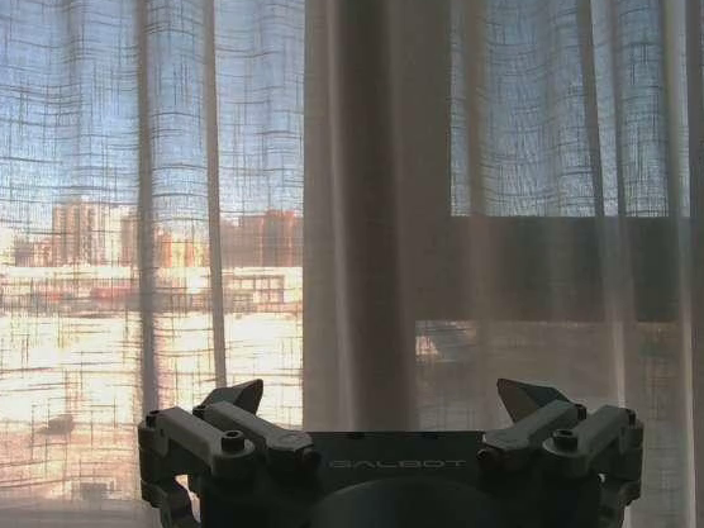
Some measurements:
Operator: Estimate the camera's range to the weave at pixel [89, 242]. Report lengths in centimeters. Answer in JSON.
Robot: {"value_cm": 750.3}
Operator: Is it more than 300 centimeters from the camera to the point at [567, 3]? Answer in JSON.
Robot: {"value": true}
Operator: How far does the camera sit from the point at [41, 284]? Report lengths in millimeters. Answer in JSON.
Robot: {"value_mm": 7177}
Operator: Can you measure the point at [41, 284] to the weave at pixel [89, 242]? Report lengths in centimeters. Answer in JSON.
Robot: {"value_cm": 87.6}
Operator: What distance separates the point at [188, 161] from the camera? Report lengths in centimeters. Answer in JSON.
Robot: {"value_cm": 752.0}
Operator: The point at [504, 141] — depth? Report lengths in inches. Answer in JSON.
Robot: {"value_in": 305.9}
